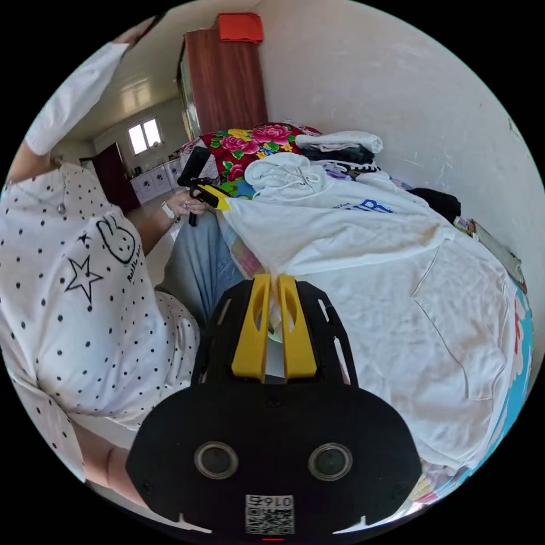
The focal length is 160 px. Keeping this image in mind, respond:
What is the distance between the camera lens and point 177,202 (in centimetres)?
37.7

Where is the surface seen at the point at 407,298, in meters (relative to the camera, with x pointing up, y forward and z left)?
(-0.034, 0.192, -0.200)

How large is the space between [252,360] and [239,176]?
882mm

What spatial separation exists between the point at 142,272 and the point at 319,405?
0.336 metres

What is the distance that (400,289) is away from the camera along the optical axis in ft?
0.676

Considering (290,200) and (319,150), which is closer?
(290,200)

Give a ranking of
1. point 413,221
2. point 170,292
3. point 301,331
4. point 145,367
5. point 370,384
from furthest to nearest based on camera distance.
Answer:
point 170,292
point 413,221
point 145,367
point 370,384
point 301,331

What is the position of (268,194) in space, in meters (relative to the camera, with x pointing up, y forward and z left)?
(0.261, 0.474, 0.019)

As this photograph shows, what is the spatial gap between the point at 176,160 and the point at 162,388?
442.0cm

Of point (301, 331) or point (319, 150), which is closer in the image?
point (301, 331)

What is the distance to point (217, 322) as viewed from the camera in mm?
77

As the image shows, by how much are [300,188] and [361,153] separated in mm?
450

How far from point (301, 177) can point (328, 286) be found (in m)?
0.463

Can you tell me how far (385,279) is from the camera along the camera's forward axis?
22.4cm

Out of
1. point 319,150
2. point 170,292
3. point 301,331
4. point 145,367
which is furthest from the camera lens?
point 319,150

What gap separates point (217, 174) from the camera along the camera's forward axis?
0.677 meters

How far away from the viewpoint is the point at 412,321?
16.8 centimetres

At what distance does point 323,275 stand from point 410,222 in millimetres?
345

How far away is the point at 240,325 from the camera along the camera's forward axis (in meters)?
0.077

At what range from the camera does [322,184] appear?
1.618 ft

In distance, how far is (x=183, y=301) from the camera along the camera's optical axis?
1.448ft

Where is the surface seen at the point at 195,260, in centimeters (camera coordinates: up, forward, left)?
(5.2, 48.3, 25.7)

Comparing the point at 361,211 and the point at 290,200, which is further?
the point at 290,200
